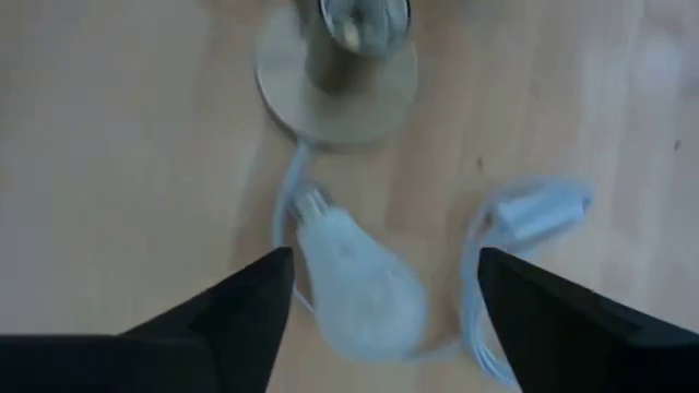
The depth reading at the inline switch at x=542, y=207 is 23.7 cm.
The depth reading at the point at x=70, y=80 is 19.2 cm.
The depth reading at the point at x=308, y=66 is 21.5 cm.
